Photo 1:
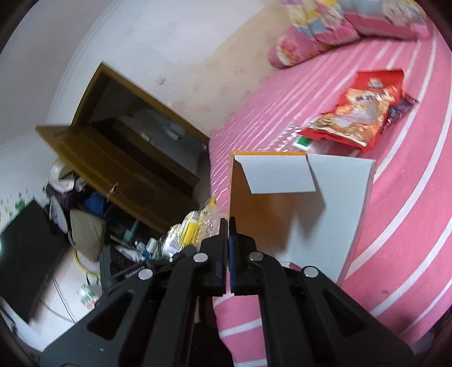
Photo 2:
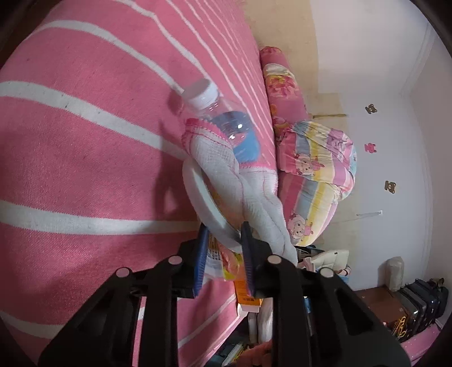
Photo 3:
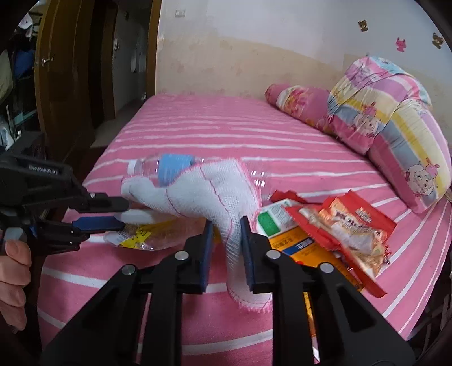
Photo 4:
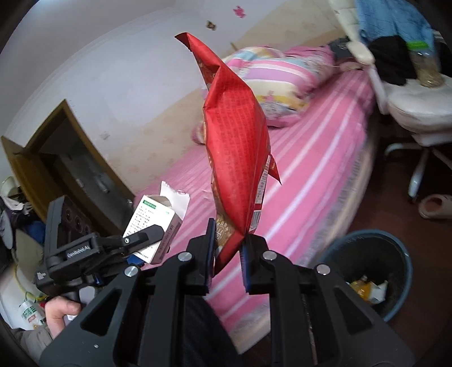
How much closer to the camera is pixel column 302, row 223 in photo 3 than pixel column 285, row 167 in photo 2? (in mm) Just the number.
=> 621
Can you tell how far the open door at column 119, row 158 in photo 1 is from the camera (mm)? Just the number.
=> 1694
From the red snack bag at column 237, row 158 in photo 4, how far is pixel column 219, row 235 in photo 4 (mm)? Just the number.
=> 46
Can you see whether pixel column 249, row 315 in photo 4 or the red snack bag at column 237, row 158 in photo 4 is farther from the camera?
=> pixel column 249, row 315 in photo 4
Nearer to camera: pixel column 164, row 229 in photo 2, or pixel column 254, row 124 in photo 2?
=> pixel column 164, row 229 in photo 2
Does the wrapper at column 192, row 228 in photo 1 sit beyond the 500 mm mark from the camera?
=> no
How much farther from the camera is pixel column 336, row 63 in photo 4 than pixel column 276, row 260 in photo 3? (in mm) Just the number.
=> 746
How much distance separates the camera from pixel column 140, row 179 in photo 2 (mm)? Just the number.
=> 115
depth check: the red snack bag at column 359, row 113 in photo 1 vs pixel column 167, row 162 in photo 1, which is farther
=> pixel column 167, row 162 in photo 1
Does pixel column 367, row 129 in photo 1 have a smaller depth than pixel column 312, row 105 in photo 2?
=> yes
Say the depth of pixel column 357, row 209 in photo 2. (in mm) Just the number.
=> 1523
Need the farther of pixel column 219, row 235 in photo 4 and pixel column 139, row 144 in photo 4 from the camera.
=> pixel column 139, row 144 in photo 4
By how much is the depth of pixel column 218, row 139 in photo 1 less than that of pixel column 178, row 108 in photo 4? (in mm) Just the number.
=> 798
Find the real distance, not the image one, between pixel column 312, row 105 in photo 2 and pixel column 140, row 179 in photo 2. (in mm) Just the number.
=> 2363
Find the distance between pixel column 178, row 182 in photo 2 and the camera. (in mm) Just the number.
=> 156
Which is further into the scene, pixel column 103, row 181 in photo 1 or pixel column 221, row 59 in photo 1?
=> pixel column 221, row 59 in photo 1
